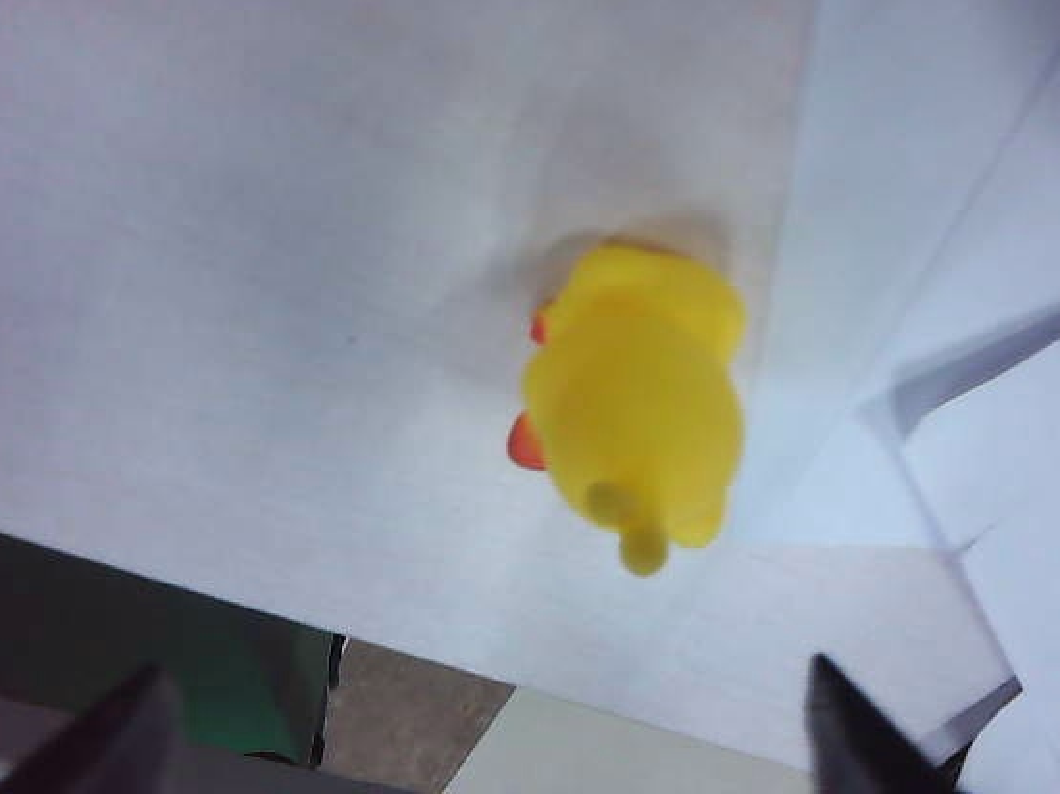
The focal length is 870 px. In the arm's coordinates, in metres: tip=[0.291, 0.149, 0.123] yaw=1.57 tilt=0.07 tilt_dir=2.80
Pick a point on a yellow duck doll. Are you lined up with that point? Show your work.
Yellow duck doll: pixel (633, 423)
Going straight down, the gripper lands at: (524, 387)
Offset right in the image ≈ 0.018 m
Offset up in the image ≈ 0.003 m
Image right, in the arm's axes = (cos(yaw), sin(yaw)) = (cos(1.57), sin(1.57)) = (0.001, 1.000)
Image up, in the arm's axes = (-sin(yaw), cos(yaw)) = (-1.000, 0.001)
Move = offset right × image right + offset up × image up = 0.018 × (0.001, 1.000) + 0.003 × (-1.000, 0.001) = (-0.003, 0.018) m
New position = tip + move = (0.291, 0.149) + (-0.003, 0.018) = (0.288, 0.167) m
Length of the move = √((-0.003)² + 0.018²) = 0.018 m
Lined up (within 0.02 m)? 0.018 < 0.02, so yes
